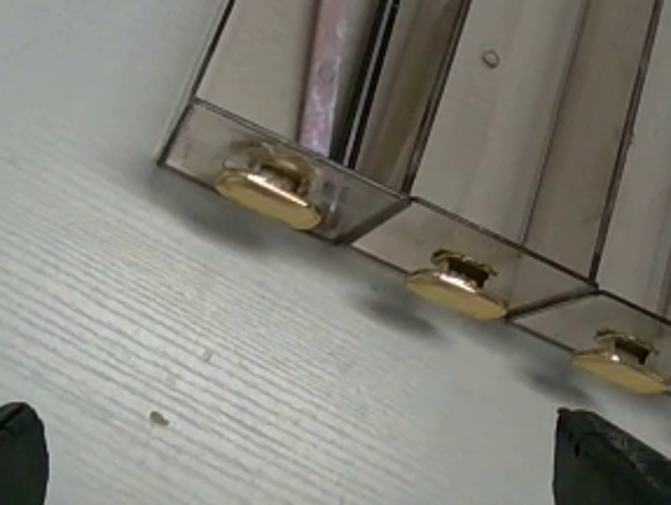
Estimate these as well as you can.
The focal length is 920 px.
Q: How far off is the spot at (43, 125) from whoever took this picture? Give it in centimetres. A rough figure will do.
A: Roughly 34 centimetres.
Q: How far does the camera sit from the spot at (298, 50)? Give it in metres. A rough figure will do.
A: Roughly 0.38 metres.
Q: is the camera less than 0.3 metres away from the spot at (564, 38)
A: No.
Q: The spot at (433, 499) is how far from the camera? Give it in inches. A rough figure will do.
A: Roughly 14 inches.
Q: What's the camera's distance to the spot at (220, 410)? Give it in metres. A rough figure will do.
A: Roughly 0.34 metres.
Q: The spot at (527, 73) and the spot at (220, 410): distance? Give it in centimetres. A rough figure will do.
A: Roughly 21 centimetres.
